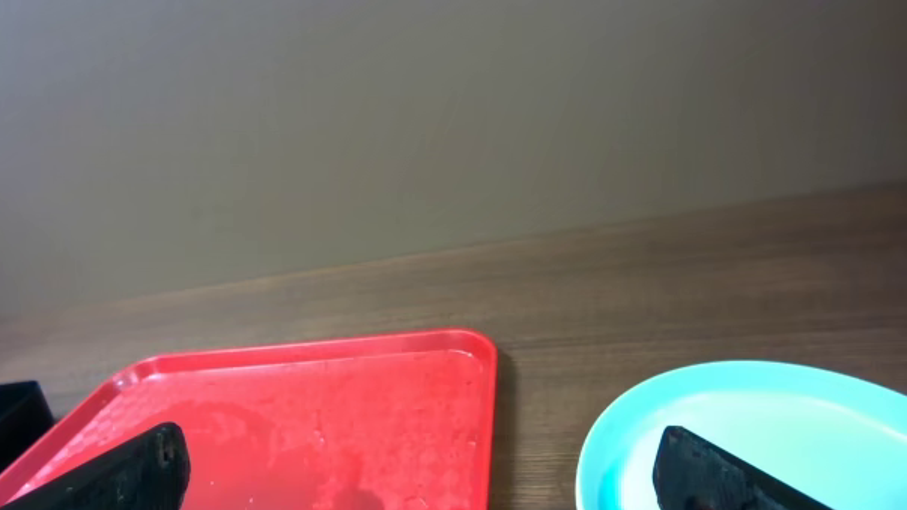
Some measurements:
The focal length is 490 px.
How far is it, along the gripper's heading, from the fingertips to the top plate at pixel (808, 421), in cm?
14.5 cm
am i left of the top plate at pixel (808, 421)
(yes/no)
yes
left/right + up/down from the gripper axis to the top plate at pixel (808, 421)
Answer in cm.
right by 22.1 cm, down by 12.3 cm
